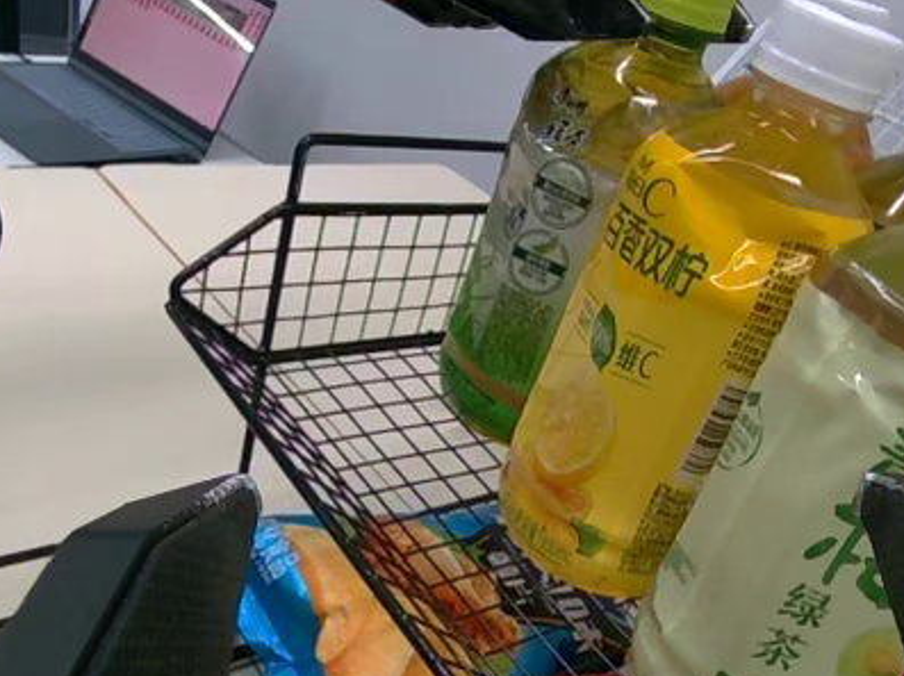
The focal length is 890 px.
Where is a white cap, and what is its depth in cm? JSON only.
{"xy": [823, 53], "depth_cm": 19.2}
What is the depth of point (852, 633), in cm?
19.4
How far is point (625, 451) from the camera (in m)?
0.233
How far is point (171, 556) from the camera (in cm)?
7.6
